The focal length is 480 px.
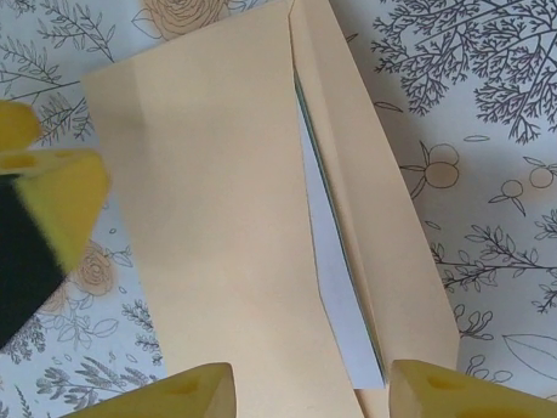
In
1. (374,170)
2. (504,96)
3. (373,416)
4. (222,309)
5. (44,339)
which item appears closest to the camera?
(504,96)

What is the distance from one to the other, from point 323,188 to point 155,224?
0.272 feet

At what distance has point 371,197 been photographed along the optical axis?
0.552ft

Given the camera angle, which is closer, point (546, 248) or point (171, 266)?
point (546, 248)

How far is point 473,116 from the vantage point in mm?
147

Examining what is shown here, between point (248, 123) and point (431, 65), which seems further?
point (248, 123)

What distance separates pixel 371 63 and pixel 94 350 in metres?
0.20

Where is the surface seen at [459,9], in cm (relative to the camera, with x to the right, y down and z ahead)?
(5.6, -6.2, 14.2)

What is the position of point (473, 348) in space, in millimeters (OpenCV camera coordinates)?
(70, 49, 164)

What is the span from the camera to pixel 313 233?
0.18 meters

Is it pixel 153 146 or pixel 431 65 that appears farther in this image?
pixel 153 146

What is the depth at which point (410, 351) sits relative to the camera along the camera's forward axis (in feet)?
0.57

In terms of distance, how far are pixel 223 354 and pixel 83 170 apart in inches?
4.12

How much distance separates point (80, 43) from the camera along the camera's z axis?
8.38 inches

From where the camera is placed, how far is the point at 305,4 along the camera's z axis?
16.3cm

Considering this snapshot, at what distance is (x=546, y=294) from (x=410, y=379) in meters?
0.10

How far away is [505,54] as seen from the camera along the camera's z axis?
0.14 meters

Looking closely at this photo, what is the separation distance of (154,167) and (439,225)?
0.399 feet

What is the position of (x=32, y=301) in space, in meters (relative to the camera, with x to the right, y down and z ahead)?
(-0.072, 0.027, 0.143)

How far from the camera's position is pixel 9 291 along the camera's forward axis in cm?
13.7

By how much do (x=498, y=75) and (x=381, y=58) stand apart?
0.123 ft

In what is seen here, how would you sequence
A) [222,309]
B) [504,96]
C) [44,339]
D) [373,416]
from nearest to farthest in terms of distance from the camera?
[504,96] < [373,416] < [222,309] < [44,339]

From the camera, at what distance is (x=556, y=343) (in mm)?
151
